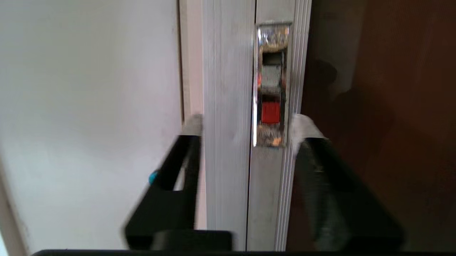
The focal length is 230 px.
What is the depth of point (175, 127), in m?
0.437
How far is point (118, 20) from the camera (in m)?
0.402
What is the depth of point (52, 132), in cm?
51.4
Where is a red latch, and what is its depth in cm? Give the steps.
Position in the image: (270, 111)
Edges: (270, 101), (270, 124)
Size in the image = 124 - 101 = 23 px
Physical size ≈ 1.4 cm
Depth = focal length * physical size / size in the image = 230 * 1.4 / 23 = 14.0 cm
